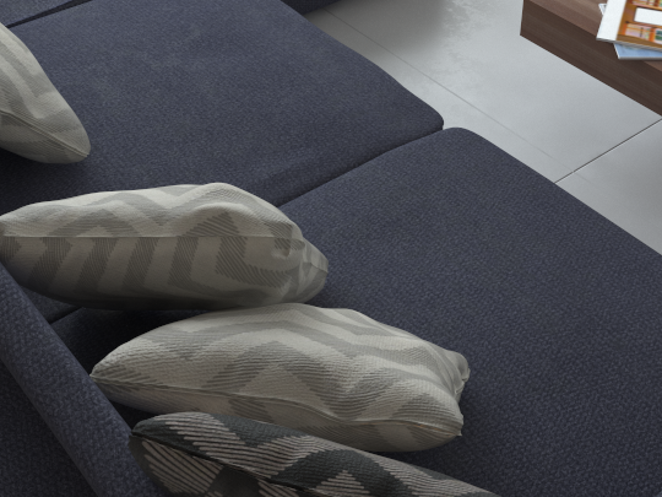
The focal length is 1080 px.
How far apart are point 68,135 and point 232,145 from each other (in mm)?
290

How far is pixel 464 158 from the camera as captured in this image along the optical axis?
197 centimetres

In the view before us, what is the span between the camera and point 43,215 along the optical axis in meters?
1.39

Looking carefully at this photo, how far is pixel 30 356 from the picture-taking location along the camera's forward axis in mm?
1240

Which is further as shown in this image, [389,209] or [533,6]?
[533,6]

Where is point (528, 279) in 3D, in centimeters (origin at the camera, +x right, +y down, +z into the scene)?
(31, 5, 171)

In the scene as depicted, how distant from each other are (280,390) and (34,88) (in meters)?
0.88

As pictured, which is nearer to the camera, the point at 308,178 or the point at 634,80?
the point at 308,178

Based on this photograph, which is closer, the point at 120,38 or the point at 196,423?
the point at 196,423

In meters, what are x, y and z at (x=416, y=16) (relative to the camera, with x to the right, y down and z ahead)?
(0.23, -0.63, 2.91)

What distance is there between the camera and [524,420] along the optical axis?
1512 mm

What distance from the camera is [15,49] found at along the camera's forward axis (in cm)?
186

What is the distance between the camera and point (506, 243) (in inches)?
70.1

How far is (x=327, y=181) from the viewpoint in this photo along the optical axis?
1.94 m

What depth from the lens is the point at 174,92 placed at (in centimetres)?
209

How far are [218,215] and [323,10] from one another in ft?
5.62

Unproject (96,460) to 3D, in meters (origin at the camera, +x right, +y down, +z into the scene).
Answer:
(-0.23, 0.21, 1.14)

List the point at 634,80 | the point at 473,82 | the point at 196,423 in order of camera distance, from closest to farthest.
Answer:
the point at 196,423 → the point at 634,80 → the point at 473,82

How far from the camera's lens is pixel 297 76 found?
215cm

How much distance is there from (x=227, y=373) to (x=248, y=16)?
1271 mm

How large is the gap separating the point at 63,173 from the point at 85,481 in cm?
75

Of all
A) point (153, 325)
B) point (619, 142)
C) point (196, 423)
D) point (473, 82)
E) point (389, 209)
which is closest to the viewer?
point (196, 423)

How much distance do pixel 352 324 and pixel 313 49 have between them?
3.35 ft
